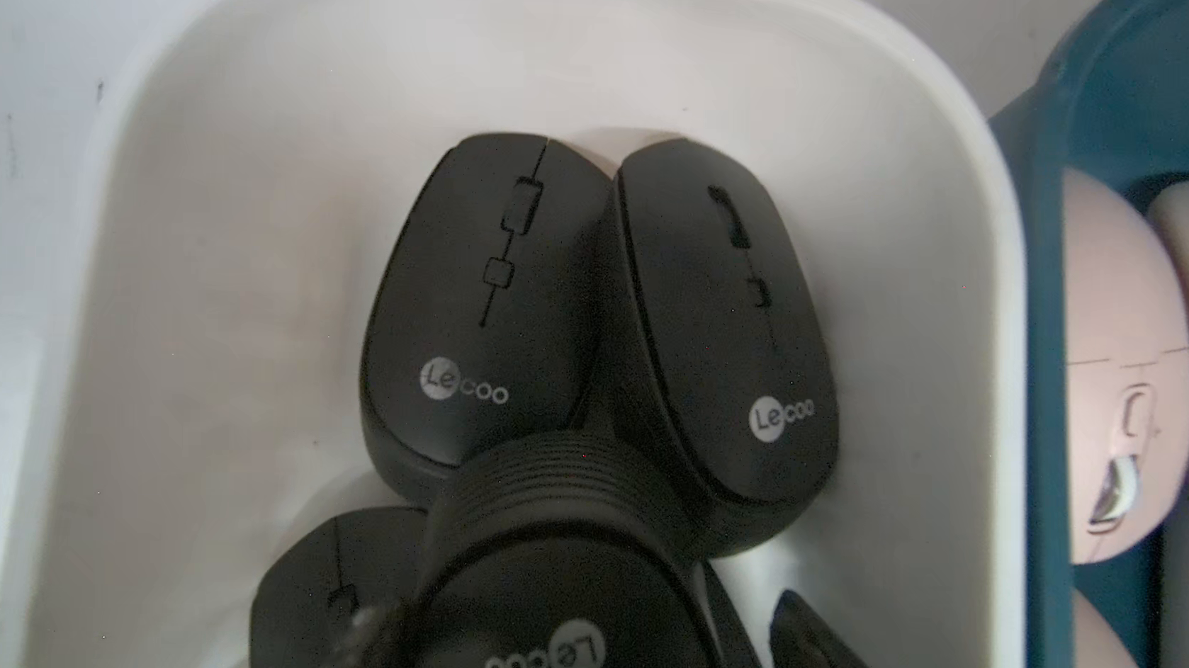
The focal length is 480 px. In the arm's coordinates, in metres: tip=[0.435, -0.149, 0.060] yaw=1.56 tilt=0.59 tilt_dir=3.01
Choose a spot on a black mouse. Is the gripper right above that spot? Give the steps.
Black mouse: at (559, 666)
Spot straight below the gripper: (588, 614)
Error right in the image ≈ -0.006 m
Error up in the image ≈ 0.001 m
Image right, in the arm's axes = (cos(yaw), sin(yaw)) = (cos(1.56), sin(1.56)) = (0.011, 1.000)
Image up, in the arm's axes = (-sin(yaw), cos(yaw)) = (-1.000, 0.011)
Move = error right * image right + error up * image up = -0.006 * (0.011, 1.000) + 0.001 * (-1.000, 0.011) = (-0.001, -0.006) m
Target = tip + move = (0.435, -0.149) + (-0.001, -0.006) = (0.434, -0.155) m
Distance to move = sqrt((-0.001)^2 + (-0.006)^2) = 0.006 m
Lined up (within 0.02 m)? 0.006 < 0.02, so yes
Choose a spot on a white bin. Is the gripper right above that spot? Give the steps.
White bin: at (970, 296)
Spot straight below the gripper: (588, 614)
Error right in the image ≈ 0.069 m
Error up in the image ≈ 0.058 m
Image right, in the arm's axes = (cos(yaw), sin(yaw)) = (cos(1.56), sin(1.56)) = (0.011, 1.000)
Image up, in the arm's axes = (-sin(yaw), cos(yaw)) = (-1.000, 0.011)
Move = error right * image right + error up * image up = 0.069 * (0.011, 1.000) + 0.058 * (-1.000, 0.011) = (-0.057, 0.070) m
Target = tip + move = (0.435, -0.149) + (-0.057, 0.070) = (0.378, -0.079) m
Distance to move = sqrt((-0.057)^2 + 0.070^2) = 0.090 m
Lined up (within 0.02 m)? 0.090 >= 0.02, so no
